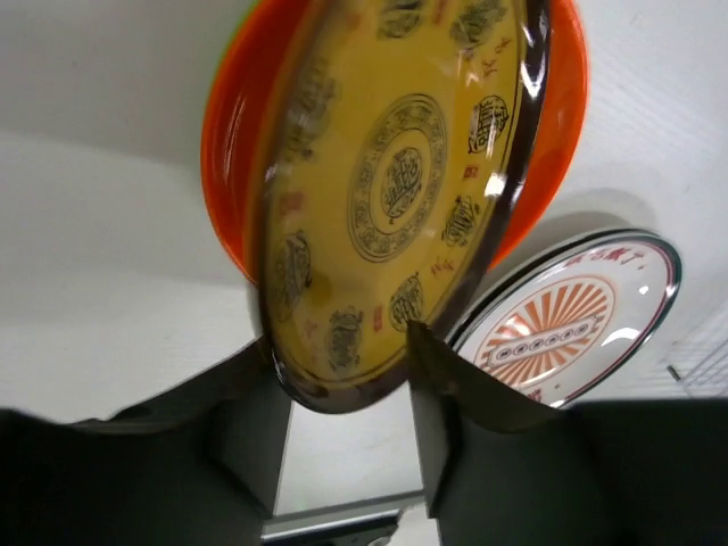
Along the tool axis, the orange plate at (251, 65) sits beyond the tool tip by 5cm.
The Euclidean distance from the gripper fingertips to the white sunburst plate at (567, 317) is 20cm.
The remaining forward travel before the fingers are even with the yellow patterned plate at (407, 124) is 6cm.
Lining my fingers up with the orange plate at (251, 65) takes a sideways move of 3cm left.
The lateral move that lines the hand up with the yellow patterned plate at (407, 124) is 2cm right.
